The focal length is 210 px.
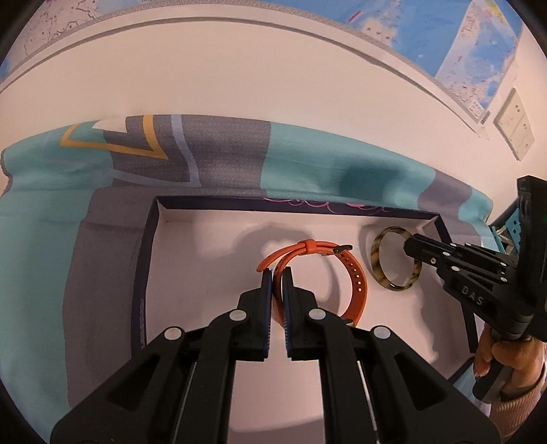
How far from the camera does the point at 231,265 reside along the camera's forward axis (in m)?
0.144

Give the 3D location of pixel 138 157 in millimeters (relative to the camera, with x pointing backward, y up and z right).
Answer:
(-176, 64, -140)

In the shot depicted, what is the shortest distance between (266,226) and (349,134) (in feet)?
0.459

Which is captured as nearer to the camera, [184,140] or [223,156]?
[184,140]

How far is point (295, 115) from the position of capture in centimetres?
18.7

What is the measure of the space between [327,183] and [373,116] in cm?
9.4

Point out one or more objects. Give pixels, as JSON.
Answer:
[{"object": "wall socket", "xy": [515, 126]}, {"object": "orange watch band", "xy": [352, 273]}, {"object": "mottled brown-yellow bangle", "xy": [375, 259]}]

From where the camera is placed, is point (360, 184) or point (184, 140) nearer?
point (184, 140)

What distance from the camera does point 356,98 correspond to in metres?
0.172

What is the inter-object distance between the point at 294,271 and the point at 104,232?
0.514 feet

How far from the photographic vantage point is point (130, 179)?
184mm

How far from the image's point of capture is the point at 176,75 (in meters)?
0.136

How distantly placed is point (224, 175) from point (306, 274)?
0.129m

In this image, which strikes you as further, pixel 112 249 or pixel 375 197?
pixel 375 197

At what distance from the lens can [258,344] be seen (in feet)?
0.202

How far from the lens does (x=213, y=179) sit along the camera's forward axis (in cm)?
21.1

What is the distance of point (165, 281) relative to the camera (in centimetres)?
12.5

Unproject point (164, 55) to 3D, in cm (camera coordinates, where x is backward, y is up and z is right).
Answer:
(-11.7, 13.9, -9.3)
